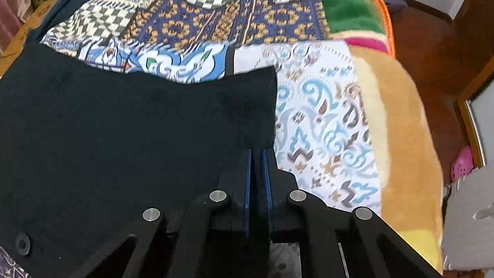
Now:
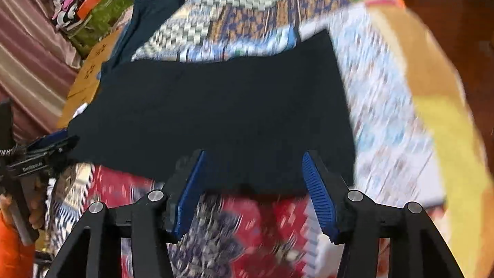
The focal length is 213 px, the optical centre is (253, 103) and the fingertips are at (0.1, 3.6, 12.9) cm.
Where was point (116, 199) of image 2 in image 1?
out of view
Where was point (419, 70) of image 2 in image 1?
[403, 183]
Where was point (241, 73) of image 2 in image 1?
[135, 100]
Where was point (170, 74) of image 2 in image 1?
[58, 74]
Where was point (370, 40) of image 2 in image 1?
[342, 110]
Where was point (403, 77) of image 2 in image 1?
[379, 194]
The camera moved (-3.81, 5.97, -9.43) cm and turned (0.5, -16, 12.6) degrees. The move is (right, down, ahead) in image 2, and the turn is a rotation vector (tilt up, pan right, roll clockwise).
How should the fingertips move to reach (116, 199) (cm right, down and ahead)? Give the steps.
Same point in image 1: out of view, so can't triangulate
Depth by eye ≈ 16.0 cm
Right of the camera ≈ -13.4 cm
Down from the camera ≈ 9.4 cm
Offset = (right, down, depth) - fingertips = (-13.4, 9.4, 16.0) - (0.1, 3.6, 12.9) = (-13.5, 5.8, 3.1) cm
Between the fingers? no
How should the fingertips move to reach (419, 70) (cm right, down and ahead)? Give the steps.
Same point in image 1: (403, 183)
Lens distortion: too large to triangulate
Depth by eye ≈ 17.2 cm
Right of the camera ≈ 17.6 cm
Down from the camera ≈ -3.5 cm
Offset = (right, down, depth) - fingertips = (17.6, -3.5, 17.2) - (0.1, 3.6, 12.9) = (17.5, -7.1, 4.3) cm
Between the fingers? no
